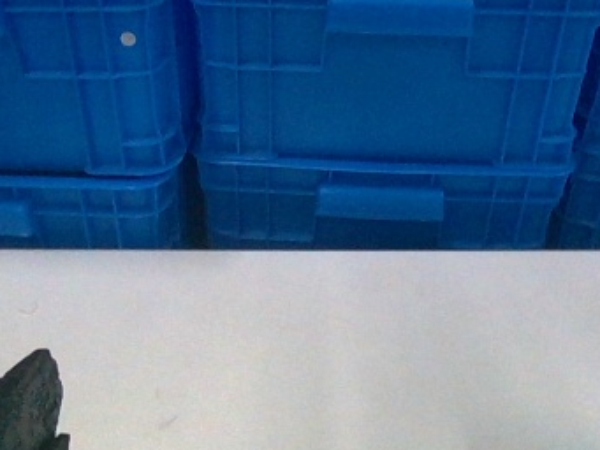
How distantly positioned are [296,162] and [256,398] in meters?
0.214

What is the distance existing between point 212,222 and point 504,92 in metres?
0.266

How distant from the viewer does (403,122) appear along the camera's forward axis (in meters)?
0.563

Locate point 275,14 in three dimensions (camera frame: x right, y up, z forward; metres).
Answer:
(-0.018, 0.154, 0.515)

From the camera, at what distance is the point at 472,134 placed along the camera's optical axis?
1.863 feet

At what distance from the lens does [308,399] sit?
436 mm

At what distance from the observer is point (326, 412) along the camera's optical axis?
0.429 meters

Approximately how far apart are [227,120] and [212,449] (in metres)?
0.266

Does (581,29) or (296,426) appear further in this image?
(581,29)

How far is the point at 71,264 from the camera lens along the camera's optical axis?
21.57 inches

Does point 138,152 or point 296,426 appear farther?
point 138,152

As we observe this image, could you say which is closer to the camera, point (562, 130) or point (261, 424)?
point (261, 424)

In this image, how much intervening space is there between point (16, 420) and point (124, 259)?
0.478 metres

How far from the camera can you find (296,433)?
0.414 metres

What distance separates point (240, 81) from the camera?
0.548 metres

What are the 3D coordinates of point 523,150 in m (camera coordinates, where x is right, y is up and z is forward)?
(0.180, 0.060, 0.574)

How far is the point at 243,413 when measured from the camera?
0.426 m

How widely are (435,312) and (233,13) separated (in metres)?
0.260

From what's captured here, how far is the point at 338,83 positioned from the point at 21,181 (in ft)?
0.835

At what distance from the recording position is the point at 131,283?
0.527 metres

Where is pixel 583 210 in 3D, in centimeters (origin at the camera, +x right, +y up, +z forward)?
(25.5, 1.3, 64.4)
